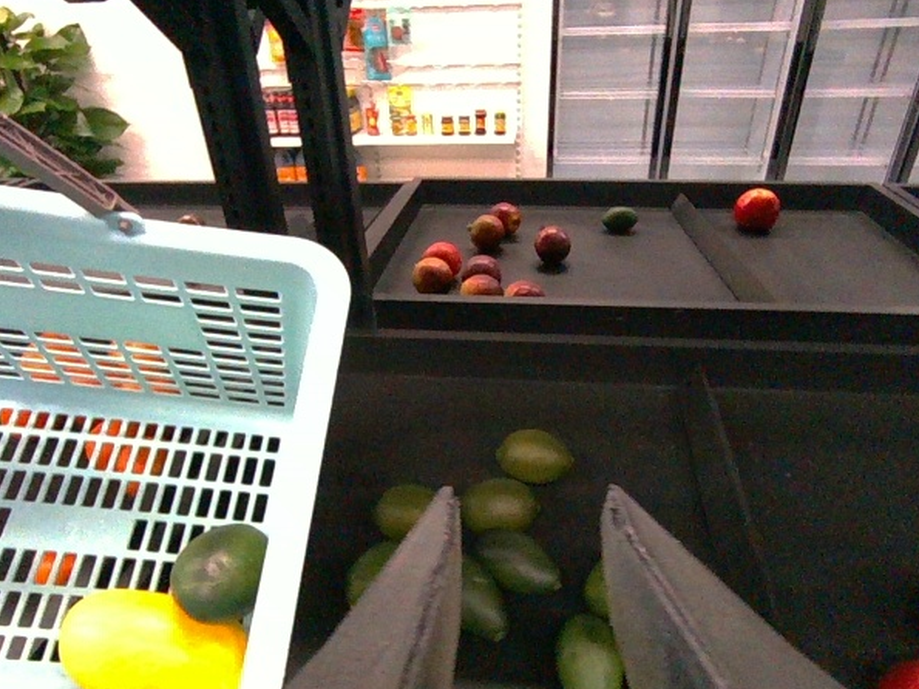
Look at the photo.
In the photo, the basket @ (186, 342) is found to the left of the gripper.
The z-distance from the camera to the basket @ (186, 342) is 0.41 m.
